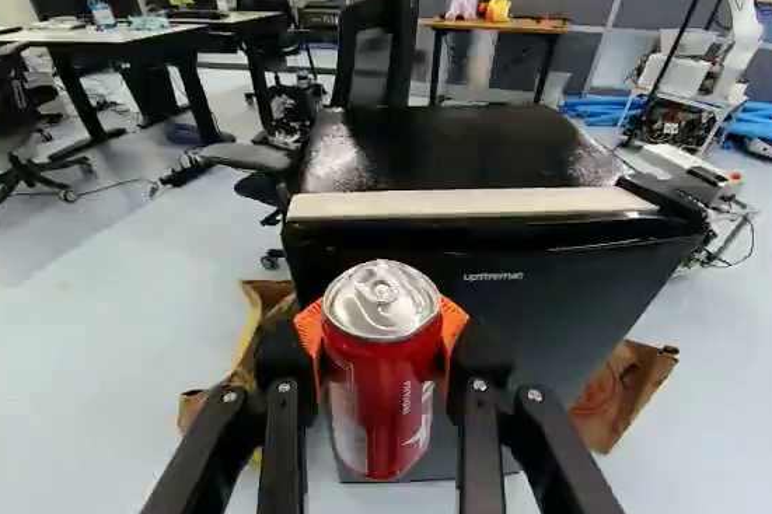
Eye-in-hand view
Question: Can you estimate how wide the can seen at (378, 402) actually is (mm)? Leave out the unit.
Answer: 48

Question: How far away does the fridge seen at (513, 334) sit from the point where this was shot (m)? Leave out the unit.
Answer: 0.455

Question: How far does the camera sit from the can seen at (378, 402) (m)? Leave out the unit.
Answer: 0.151

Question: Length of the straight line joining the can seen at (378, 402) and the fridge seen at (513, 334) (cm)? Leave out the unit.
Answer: 35.6

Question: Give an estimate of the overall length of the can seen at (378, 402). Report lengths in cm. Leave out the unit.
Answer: 11.8

